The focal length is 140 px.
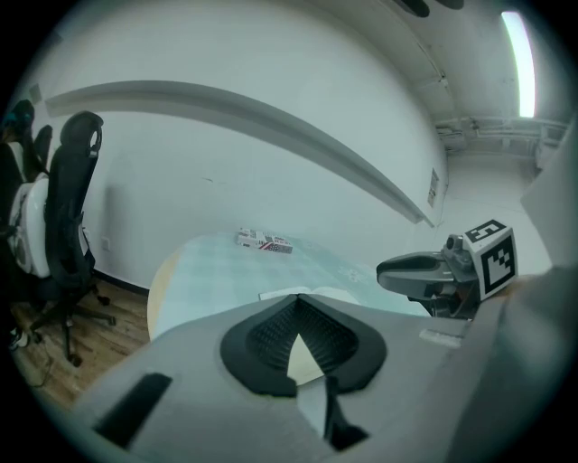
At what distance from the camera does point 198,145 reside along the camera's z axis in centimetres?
67.5

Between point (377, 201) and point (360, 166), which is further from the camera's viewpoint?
point (377, 201)

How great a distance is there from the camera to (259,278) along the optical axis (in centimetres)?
37.0

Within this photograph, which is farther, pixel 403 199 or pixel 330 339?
pixel 403 199

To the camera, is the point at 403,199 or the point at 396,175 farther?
the point at 403,199

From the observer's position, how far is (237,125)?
2.386ft

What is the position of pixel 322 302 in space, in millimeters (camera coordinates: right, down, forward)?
(23, 53, 91)

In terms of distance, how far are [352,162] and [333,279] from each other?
40.81 inches

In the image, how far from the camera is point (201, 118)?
0.64 metres

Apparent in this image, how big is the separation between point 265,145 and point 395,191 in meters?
1.40

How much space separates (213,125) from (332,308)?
1075mm

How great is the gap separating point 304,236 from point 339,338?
1.01 m

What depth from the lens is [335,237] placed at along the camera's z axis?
1184mm

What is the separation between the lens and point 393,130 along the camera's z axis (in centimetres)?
96.2

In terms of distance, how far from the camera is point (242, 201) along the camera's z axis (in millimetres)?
852

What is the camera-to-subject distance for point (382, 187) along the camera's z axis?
1281mm

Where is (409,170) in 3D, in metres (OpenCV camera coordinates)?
(1.326, -0.668, 1.170)

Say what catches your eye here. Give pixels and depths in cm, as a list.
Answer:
- small printed box (264, 241): 59.4 cm
